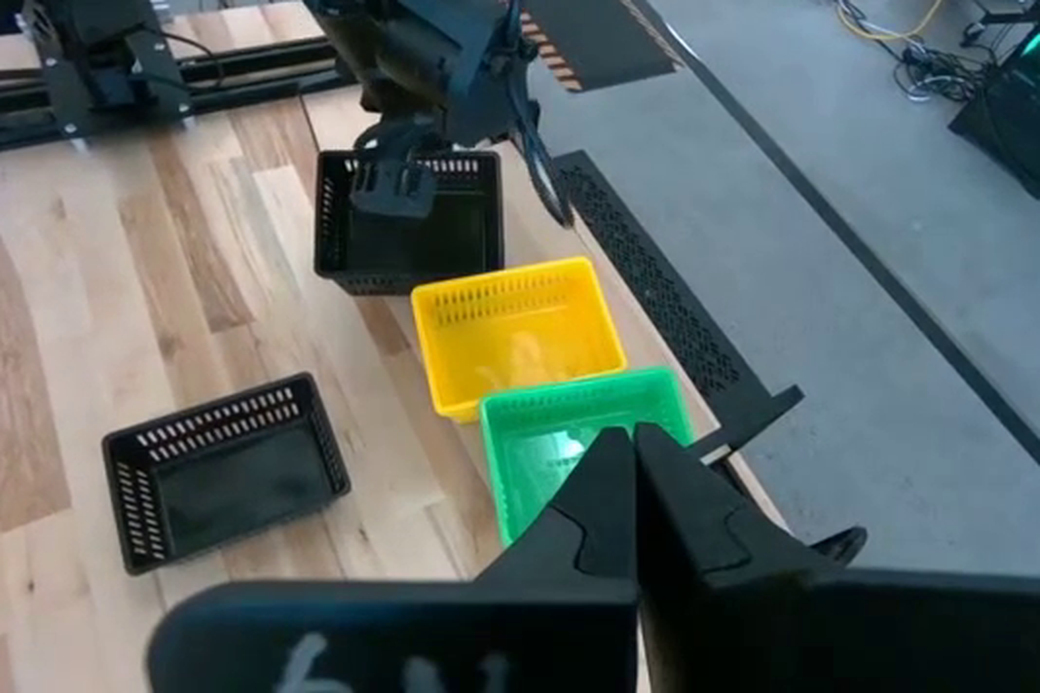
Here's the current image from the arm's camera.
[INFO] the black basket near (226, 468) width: 0.108 m
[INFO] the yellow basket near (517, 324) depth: 0.583 m
